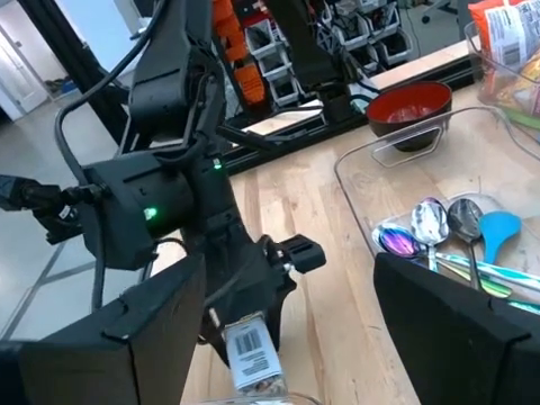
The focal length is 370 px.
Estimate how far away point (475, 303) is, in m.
0.071
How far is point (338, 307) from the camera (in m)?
0.378
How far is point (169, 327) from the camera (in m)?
0.074
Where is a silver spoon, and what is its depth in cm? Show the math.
Position in the image: (430, 228)
Opposite edges: (415, 238), (448, 232)
Apparent size = sqrt((448 - 415)^2 + (238 - 232)^2) = 34 px
Actual size ≈ 3.4 cm
Depth = focal length * actual size / apparent size = 370 * 3.4 / 34 = 37.0 cm
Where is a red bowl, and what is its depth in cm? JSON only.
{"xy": [407, 105], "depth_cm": 54.3}
